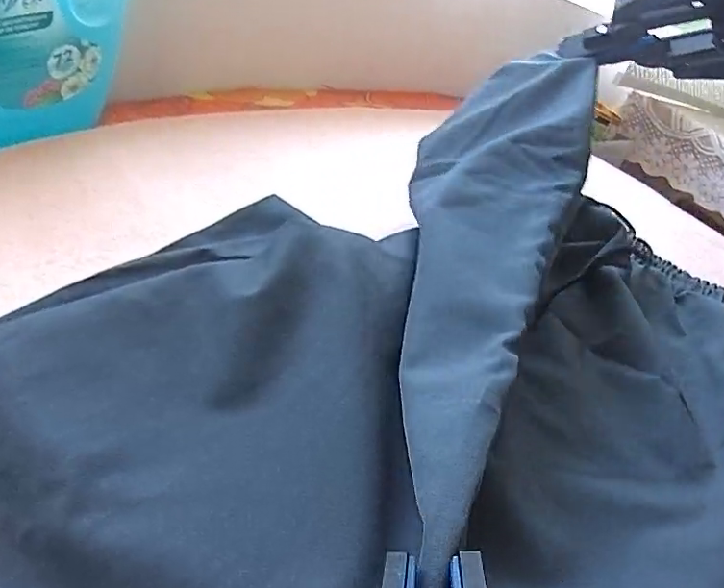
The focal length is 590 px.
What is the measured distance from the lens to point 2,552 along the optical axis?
13.5 centimetres

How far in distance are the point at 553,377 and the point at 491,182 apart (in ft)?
0.288

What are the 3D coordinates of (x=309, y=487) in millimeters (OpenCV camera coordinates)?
(-16, 56, 168)

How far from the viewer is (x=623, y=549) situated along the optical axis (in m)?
0.173

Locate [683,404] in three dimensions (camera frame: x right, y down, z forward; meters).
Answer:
(0.151, 0.048, 0.247)

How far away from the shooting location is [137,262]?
0.805ft

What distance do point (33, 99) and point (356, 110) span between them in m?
0.322

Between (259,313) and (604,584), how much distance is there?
152 mm

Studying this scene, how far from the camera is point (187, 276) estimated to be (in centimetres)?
22.4

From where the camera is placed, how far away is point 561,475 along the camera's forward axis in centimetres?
19.8

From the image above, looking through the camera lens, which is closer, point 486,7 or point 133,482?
point 133,482

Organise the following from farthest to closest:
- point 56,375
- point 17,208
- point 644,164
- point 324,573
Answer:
point 644,164 → point 17,208 → point 56,375 → point 324,573

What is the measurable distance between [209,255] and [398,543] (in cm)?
14.7

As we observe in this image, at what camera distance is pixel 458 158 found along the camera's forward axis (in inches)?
10.66

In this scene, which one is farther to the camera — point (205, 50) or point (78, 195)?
point (205, 50)

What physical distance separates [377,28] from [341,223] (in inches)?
16.33

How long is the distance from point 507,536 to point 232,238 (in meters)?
0.175

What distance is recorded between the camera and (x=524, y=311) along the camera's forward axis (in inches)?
7.55

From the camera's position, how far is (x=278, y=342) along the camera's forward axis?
208mm

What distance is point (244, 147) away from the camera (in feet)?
1.437

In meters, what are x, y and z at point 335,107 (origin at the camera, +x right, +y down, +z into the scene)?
(-0.031, -0.195, 0.594)

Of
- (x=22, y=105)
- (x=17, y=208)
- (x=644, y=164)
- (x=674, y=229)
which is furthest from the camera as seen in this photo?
(x=644, y=164)

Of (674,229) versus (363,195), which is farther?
(674,229)
